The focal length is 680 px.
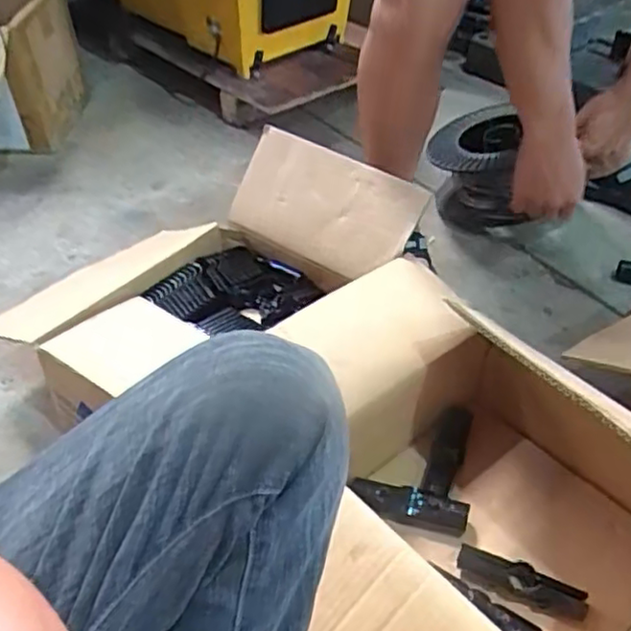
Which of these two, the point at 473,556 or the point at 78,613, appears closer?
the point at 78,613

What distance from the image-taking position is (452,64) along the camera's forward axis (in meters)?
1.745

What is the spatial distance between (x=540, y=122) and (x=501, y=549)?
48.8 centimetres

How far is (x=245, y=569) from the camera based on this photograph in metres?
0.374

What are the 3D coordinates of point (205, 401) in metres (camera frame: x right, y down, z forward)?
(-0.060, 0.048, 0.371)

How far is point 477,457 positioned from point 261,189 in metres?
0.479

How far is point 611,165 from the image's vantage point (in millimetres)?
1140

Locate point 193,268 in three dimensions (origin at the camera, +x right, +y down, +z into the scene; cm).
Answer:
(-16.4, -6.0, 92.7)

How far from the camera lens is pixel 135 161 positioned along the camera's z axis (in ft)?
4.832

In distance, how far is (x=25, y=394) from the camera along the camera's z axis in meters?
0.912

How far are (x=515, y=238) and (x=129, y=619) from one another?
3.161 feet

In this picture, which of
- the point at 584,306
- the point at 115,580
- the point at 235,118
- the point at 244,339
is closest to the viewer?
the point at 115,580

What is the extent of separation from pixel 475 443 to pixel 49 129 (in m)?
1.150

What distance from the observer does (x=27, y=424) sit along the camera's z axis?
865 mm

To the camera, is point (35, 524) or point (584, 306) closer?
point (35, 524)

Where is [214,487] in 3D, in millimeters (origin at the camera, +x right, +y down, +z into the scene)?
(-54, 93, 359)

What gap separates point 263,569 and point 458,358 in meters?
0.399

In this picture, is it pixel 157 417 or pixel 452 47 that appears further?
pixel 452 47

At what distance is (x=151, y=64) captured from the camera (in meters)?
1.746

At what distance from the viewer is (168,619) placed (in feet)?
1.230

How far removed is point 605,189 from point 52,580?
3.612 ft

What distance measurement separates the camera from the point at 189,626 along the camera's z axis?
385 mm

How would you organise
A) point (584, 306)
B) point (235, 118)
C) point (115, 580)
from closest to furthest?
point (115, 580) → point (584, 306) → point (235, 118)
